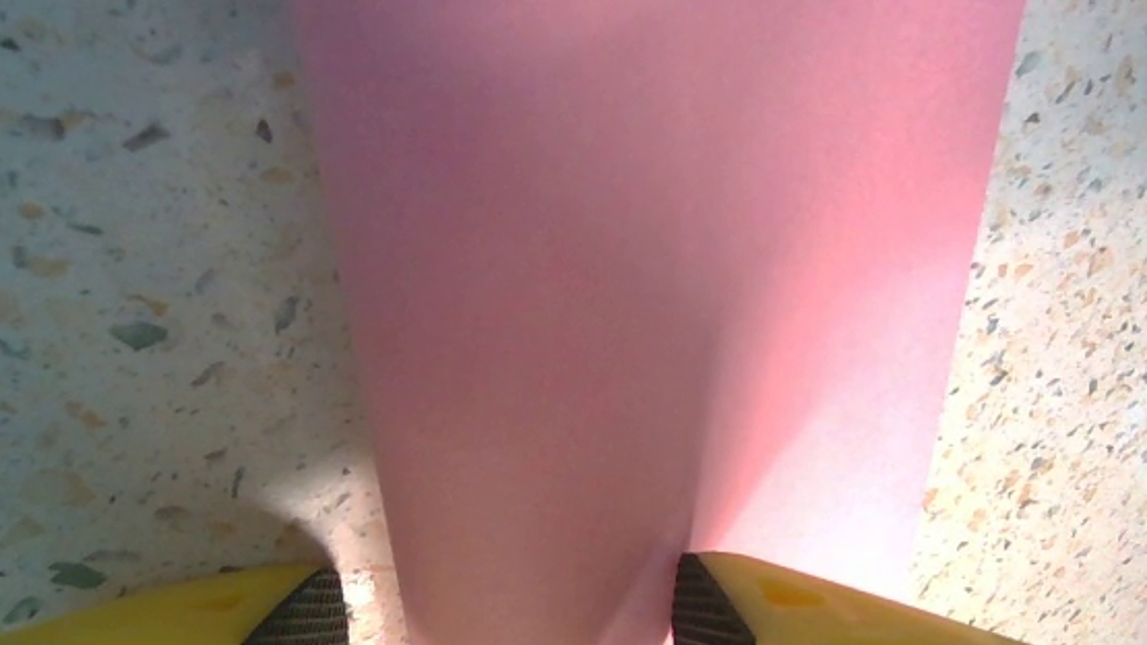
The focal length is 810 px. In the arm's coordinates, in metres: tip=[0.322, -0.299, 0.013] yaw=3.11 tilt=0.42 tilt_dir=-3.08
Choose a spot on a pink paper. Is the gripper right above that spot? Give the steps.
Pink paper: pixel (658, 60)
Where the gripper would land: (490, 578)
Offset right in the image ≈ 0.018 m
Offset up in the image ≈ 0.058 m
Image right, in the arm's axes = (cos(yaw), sin(yaw)) = (cos(3.11), sin(3.11)) = (-1.000, 0.032)
Image up, in the arm's axes = (-sin(yaw), cos(yaw)) = (-0.032, -1.000)
Move = offset right × image right + offset up × image up = 0.018 × (-1.000, 0.032) + 0.058 × (-0.032, -1.000) = (-0.020, -0.057) m
New position = tip + move = (0.322, -0.299) + (-0.020, -0.057) = (0.302, -0.356) m
Length of the move = √((-0.020)² + (-0.057)²) = 0.060 m
Lined up (within 0.02 m)? 0.060 ≥ 0.02, so no
